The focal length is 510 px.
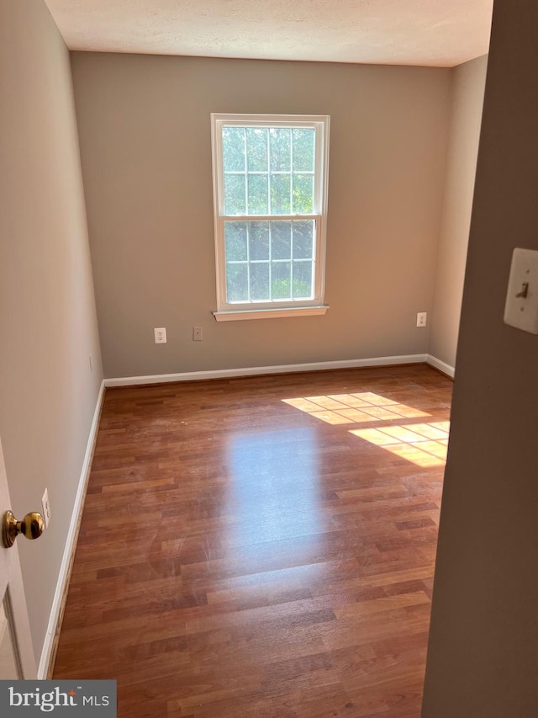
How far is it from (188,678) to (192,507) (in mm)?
967

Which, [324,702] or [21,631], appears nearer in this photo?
[21,631]

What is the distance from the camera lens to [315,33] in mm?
3074

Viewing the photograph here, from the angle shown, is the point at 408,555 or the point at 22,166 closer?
the point at 22,166

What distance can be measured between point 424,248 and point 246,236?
5.15ft

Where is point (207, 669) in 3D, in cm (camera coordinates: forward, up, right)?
(169, -103, -21)

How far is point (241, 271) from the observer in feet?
13.5

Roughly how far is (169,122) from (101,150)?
0.53m

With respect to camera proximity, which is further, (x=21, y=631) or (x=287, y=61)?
(x=287, y=61)

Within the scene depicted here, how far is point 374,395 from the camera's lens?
400 cm

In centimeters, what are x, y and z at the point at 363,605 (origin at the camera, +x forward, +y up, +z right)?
(195, -94, 36)

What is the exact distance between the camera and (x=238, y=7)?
2.63 metres

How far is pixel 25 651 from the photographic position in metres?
1.02

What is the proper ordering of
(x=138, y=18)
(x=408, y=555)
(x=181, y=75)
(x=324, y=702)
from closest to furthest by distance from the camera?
(x=324, y=702) → (x=408, y=555) → (x=138, y=18) → (x=181, y=75)

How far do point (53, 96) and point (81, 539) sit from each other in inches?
87.5

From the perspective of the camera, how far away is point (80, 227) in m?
3.36

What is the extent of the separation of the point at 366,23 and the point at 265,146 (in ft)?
3.93

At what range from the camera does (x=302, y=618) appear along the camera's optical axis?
189 cm

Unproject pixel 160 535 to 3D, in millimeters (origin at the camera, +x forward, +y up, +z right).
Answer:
(2361, -820, -506)

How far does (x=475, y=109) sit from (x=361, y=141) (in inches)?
33.7

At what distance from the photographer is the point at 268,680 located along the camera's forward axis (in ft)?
5.41

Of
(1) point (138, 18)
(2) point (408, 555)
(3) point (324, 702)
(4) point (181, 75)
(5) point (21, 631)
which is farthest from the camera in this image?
(4) point (181, 75)

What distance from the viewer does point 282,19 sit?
9.25 ft
